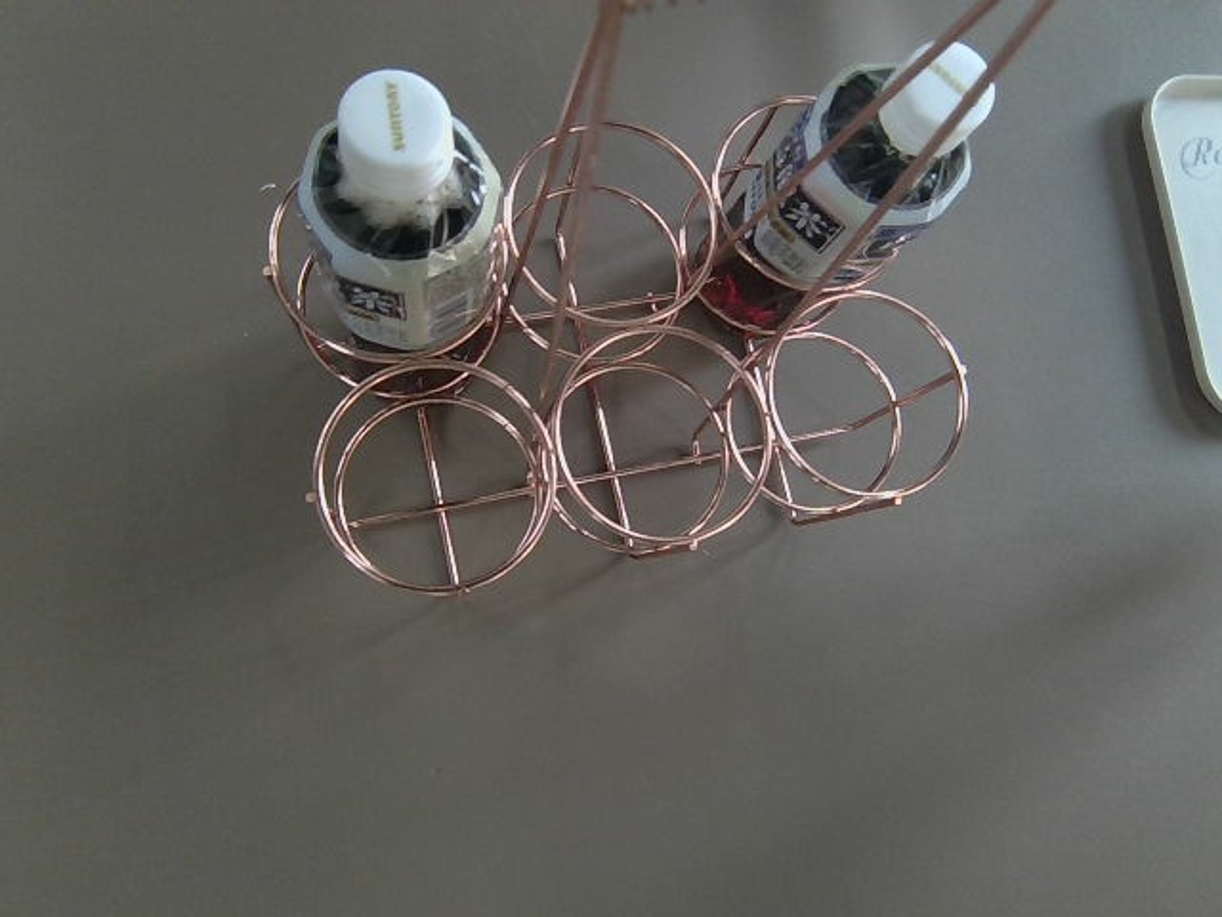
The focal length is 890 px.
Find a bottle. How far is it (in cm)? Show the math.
Position in the image: (401, 186)
Edges: (299, 200), (494, 222)
Apparent size = sqrt((494 - 299)^2 + (222 - 200)^2) = 196 px
True size ≈ 5.8 cm
Depth = focal length * true size / apparent size = 890 * 5.8 / 196 = 26.3 cm
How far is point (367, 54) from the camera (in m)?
0.463
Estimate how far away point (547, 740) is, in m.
0.421
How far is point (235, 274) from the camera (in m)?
0.430
